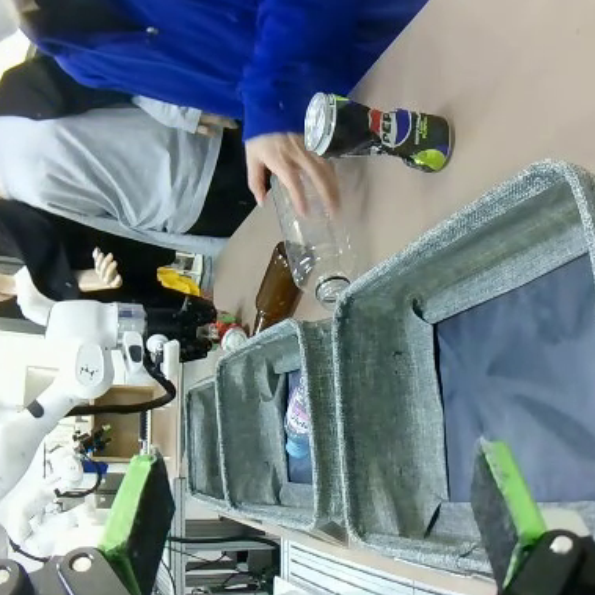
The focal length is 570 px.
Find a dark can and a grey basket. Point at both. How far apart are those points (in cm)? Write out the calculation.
Dark can: pixel (344, 127), depth ≈ 46.9 cm
Grey basket: pixel (553, 215), depth ≈ 34.4 cm
Offset in the image plane ≈ 16.0 cm
Depth offset = 46.9 − 34.4 = 12.5 cm
Total distance = √(offset in the image plane² + depth offset²) = √(16.0² + 12.5²) = 20.3 cm
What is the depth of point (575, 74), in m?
0.37
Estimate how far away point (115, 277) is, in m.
1.14
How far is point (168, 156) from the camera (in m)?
1.20
